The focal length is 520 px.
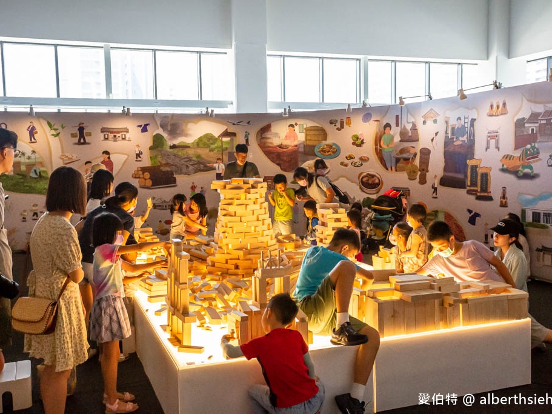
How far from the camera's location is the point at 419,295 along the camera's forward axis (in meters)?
3.86

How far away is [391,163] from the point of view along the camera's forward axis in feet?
33.8

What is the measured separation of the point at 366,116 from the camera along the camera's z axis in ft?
33.9

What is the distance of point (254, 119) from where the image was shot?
10559 mm

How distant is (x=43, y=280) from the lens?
3.21 meters

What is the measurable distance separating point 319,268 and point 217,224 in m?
2.19

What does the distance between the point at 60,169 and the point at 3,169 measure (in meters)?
0.43

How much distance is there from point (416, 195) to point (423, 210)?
4458mm

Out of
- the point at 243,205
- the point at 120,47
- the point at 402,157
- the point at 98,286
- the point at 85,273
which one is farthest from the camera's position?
the point at 120,47

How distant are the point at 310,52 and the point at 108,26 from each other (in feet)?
17.5

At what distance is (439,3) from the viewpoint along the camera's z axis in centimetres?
1541

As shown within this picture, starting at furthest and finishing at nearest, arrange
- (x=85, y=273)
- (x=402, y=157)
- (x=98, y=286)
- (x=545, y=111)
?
(x=402, y=157), (x=545, y=111), (x=85, y=273), (x=98, y=286)

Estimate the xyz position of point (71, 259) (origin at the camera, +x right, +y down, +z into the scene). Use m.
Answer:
(-1.24, 0.32, 3.19)

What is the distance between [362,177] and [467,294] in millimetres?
6694

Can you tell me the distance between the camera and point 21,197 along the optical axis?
923 cm

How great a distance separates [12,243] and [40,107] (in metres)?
5.25

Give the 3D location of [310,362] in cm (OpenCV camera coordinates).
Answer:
(21, 97, 322)

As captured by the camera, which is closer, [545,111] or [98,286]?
[98,286]

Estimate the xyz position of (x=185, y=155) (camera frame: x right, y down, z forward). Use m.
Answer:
(-1.79, -1.01, 10.28)

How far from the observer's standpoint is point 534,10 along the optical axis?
14.5m

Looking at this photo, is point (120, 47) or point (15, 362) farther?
point (120, 47)

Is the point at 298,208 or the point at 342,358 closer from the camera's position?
the point at 342,358

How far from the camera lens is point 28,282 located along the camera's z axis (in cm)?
327
